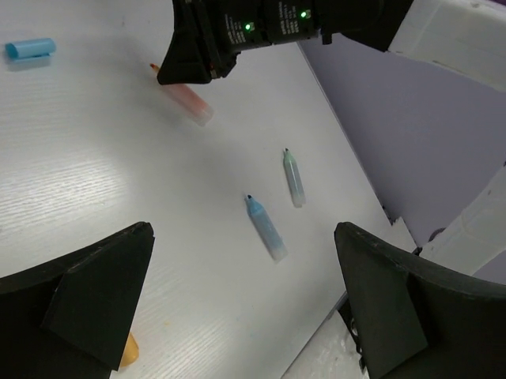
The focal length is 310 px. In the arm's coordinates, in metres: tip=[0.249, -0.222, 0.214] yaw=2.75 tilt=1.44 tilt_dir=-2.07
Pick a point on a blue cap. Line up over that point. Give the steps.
Blue cap: at (32, 49)
Spot straight below the gripper: (109, 295)
Gap right in the picture ~ -0.129 m
Gap up in the picture ~ 0.216 m
Picture right, in the arm's axes = (cos(yaw), sin(yaw)) = (cos(2.75), sin(2.75)) = (-0.924, 0.382)
Picture up, in the arm's axes = (-sin(yaw), cos(yaw)) = (-0.382, -0.924)
Move = gap right * picture right + gap up * picture up = -0.129 * (-0.924, 0.382) + 0.216 * (-0.382, -0.924) = (0.037, -0.249) m
Goal = tip + move = (0.249, -0.222) + (0.037, -0.249) = (0.286, -0.471) m
Distance to move = sqrt(0.037**2 + (-0.249)**2) = 0.252 m
Lined up before the move (within 0.02 m)? 0.252 >= 0.02, so no
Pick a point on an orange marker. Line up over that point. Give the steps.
Orange marker: at (182, 94)
Spot straight below the gripper: (109, 295)
Gap right in the picture ~ 0.036 m
Gap up in the picture ~ 0.277 m
Picture right, in the arm's axes = (cos(yaw), sin(yaw)) = (cos(2.75), sin(2.75)) = (-0.924, 0.382)
Picture up, in the arm's axes = (-sin(yaw), cos(yaw)) = (-0.382, -0.924)
Move = gap right * picture right + gap up * picture up = 0.036 * (-0.924, 0.382) + 0.277 * (-0.382, -0.924) = (-0.139, -0.242) m
Goal = tip + move = (0.249, -0.222) + (-0.139, -0.242) = (0.110, -0.464) m
Distance to move = sqrt((-0.139)**2 + (-0.242)**2) = 0.279 m
Lined up before the move (within 0.02 m)? 0.279 >= 0.02, so no
